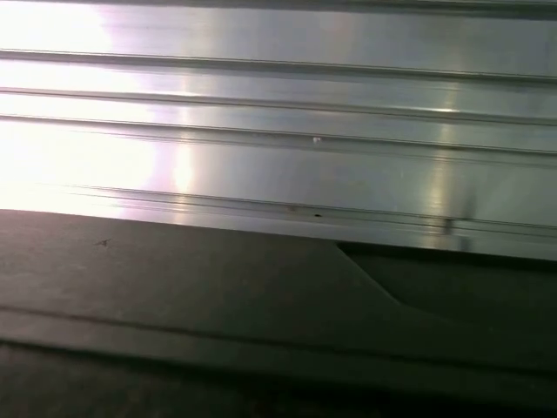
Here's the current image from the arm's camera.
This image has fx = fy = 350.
i need the depth for the spot at 439,70
Measure in cm. Tell me briefly. Estimated at 19.5 centimeters.
Please report the distance between the lens and the spot at 465,81. Measure in cm. Tell me briefly. 19.5 centimeters from the camera.
How much distance separates the camera from the spot at 350,88? Measure in cm. Tell me briefly. About 20.1 centimeters.
